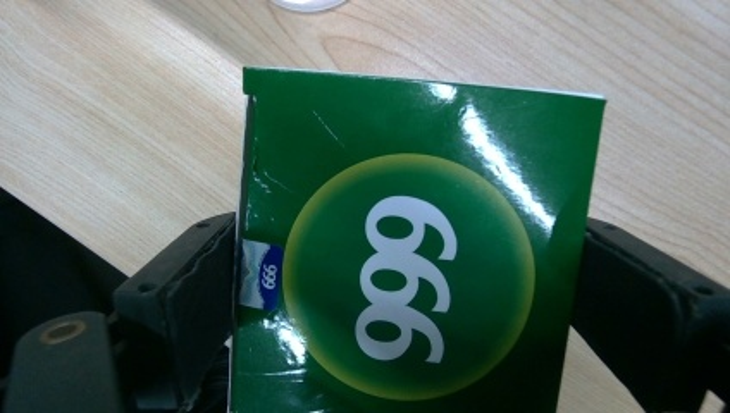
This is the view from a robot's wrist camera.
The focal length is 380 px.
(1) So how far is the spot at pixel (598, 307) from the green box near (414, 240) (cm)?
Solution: 4.2 cm
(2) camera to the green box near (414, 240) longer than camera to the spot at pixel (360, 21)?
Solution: no
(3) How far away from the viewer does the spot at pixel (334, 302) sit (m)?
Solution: 0.079 m
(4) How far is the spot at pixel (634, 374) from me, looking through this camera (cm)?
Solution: 7.0 cm
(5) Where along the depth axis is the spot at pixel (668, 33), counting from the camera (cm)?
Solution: 14.3 cm
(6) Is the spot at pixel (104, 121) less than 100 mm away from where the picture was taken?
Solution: no
